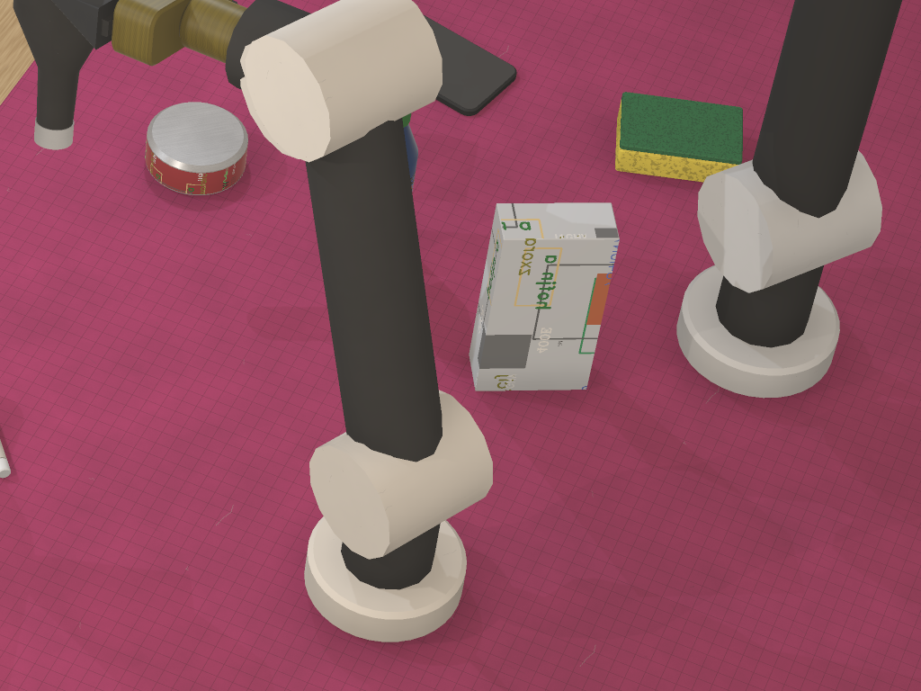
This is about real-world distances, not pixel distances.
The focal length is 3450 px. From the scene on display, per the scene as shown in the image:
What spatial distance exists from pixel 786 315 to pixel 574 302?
185mm

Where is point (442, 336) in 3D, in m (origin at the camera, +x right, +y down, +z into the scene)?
(-0.015, -0.008, 2.816)

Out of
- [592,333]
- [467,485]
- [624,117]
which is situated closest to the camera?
[467,485]

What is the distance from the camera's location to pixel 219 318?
2.799 metres

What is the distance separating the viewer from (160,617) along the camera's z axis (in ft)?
8.471

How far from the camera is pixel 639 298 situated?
2.873 metres

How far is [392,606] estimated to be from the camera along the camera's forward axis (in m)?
2.571

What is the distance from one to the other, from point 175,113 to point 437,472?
1.782 feet

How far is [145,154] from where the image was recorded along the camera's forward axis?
2.908m

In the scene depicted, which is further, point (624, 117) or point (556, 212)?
point (624, 117)

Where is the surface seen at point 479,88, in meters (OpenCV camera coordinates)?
(0.017, -0.224, 3.013)

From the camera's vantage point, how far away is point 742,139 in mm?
2975

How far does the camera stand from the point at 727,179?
2704 mm

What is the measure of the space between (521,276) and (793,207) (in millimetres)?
219

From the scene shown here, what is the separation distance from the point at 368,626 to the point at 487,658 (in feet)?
0.311

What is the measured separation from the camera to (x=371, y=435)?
248.3cm

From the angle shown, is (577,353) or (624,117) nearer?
(577,353)
